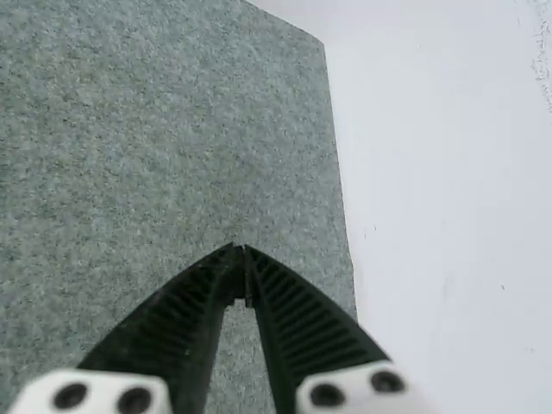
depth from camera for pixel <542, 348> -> approx. 26.3 centimeters
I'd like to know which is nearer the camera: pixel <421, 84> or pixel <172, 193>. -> pixel <172, 193>
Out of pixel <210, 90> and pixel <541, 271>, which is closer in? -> pixel <541, 271>
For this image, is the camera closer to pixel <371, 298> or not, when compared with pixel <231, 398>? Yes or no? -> no
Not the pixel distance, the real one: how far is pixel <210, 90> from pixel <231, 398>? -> approx. 24.7 centimeters
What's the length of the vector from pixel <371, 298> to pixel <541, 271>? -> approx. 13.8 centimeters
